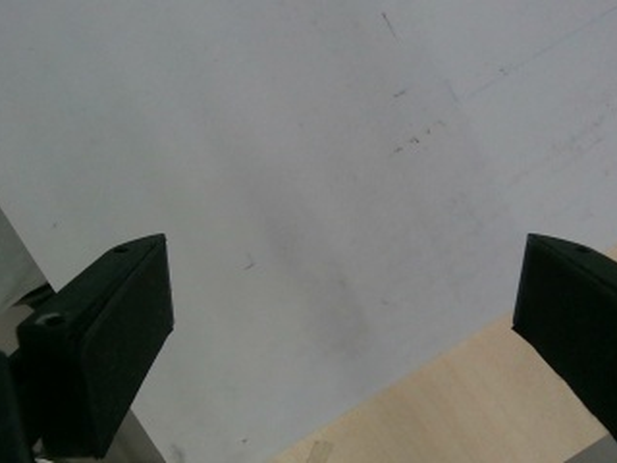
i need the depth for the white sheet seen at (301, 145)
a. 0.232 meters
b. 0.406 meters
a
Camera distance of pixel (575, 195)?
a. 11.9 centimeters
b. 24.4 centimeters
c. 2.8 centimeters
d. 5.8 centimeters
b
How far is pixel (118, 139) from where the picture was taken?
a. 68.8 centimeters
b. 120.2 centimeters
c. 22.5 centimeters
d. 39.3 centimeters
c
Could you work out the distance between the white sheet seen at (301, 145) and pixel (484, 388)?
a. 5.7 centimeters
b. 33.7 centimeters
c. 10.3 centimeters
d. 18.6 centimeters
d
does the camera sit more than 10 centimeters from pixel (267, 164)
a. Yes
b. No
a
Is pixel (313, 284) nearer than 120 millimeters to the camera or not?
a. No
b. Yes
a
